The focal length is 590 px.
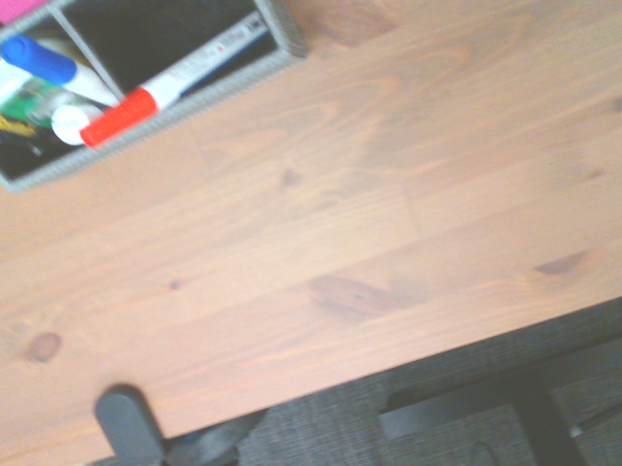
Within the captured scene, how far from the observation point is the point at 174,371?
44.8cm

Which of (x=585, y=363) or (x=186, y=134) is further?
(x=585, y=363)

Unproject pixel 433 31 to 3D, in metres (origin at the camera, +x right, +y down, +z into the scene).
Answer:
(0.076, -0.123, 0.372)

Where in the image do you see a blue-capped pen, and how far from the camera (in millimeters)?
(38, 57), 268 millimeters

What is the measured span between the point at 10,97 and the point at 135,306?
0.185 m

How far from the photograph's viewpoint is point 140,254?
42.7 cm

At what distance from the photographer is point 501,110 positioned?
382 mm

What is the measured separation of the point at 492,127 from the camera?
0.385 m

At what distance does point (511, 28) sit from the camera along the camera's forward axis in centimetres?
36.8

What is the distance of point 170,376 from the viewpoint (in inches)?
17.71

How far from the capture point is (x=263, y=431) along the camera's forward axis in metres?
1.324

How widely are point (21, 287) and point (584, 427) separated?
112.9 cm

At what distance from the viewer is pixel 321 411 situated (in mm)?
1302

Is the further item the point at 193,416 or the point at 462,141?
the point at 193,416

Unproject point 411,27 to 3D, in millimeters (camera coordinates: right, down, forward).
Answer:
(62, -126, 373)

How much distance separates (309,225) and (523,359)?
988mm

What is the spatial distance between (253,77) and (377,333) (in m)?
0.208

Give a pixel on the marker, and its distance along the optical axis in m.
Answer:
(160, 95), 0.309 m

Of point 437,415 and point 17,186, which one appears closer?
point 17,186
